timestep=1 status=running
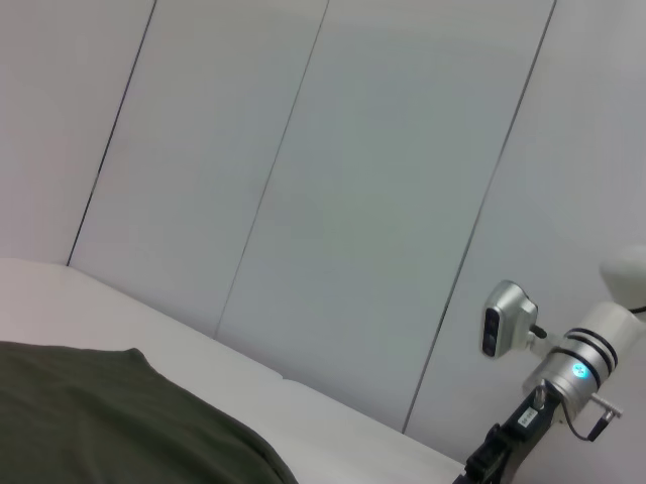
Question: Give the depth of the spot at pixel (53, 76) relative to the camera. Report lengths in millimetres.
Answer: ~1122 millimeters

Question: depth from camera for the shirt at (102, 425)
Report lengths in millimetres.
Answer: ~579 millimeters

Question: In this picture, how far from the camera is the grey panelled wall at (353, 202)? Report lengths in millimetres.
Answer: ~1021 millimeters

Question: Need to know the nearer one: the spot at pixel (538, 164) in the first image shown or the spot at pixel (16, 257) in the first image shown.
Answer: the spot at pixel (538, 164) in the first image shown

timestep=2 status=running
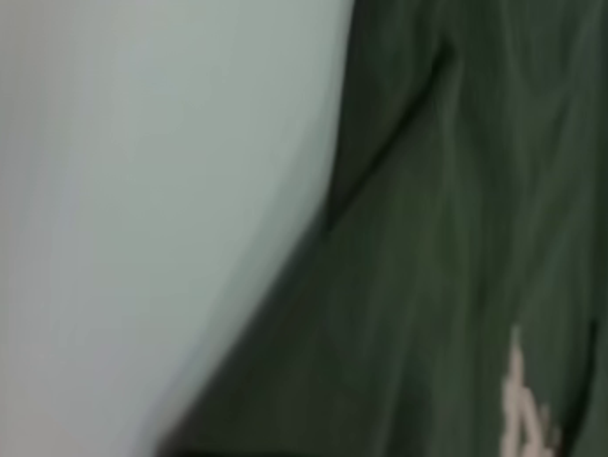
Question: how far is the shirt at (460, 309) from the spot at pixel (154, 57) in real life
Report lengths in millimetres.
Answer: ~176 millimeters

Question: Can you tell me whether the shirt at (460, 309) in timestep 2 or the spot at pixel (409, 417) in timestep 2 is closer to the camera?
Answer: the spot at pixel (409, 417) in timestep 2

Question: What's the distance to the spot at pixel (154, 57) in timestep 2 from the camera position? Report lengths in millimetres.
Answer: ~209 millimeters

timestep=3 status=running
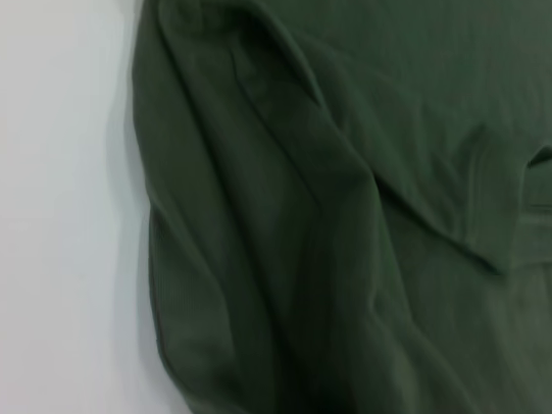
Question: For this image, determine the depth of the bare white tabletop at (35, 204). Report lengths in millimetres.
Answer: ~186 millimeters

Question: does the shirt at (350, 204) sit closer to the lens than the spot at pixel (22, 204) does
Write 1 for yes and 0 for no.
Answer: 0

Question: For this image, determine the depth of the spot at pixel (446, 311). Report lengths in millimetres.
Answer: ~267 millimeters

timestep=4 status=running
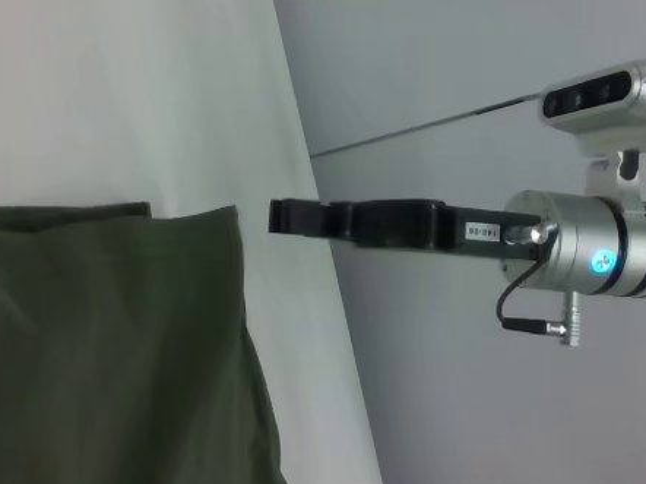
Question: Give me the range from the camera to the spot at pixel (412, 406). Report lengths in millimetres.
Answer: ~859 millimeters

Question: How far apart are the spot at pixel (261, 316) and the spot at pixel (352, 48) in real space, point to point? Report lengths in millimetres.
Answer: ~349 millimeters

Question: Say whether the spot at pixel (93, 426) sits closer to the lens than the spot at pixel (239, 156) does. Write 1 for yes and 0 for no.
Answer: 1

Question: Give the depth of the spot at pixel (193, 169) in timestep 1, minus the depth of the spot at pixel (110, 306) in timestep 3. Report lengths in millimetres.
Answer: 982 millimeters

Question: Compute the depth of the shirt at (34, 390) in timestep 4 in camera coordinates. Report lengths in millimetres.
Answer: ~272 millimeters

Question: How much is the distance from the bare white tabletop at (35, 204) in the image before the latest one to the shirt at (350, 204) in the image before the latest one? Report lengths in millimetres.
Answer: ~113 millimeters

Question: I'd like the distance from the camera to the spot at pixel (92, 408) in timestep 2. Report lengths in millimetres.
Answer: ~187 millimeters

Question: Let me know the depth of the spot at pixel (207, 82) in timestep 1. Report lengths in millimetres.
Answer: ~1176 millimeters

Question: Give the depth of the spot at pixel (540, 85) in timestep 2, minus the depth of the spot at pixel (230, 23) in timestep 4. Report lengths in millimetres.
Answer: -227 millimeters

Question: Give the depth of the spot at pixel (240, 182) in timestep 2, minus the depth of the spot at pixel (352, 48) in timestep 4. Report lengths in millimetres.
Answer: -617 millimeters

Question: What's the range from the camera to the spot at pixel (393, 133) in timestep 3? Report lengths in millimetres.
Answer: ~288 millimeters

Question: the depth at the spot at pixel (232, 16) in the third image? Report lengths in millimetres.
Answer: ~239 millimeters

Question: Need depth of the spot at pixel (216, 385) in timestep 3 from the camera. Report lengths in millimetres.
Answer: ~201 millimeters

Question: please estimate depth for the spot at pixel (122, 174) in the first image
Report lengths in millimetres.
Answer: ~1242 millimeters

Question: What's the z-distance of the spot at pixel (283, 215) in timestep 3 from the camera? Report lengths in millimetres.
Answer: ~228 millimeters

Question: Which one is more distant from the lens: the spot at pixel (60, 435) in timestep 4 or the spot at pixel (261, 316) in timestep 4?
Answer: the spot at pixel (261, 316) in timestep 4

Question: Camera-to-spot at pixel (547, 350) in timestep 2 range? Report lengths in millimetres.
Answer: ~476 millimeters

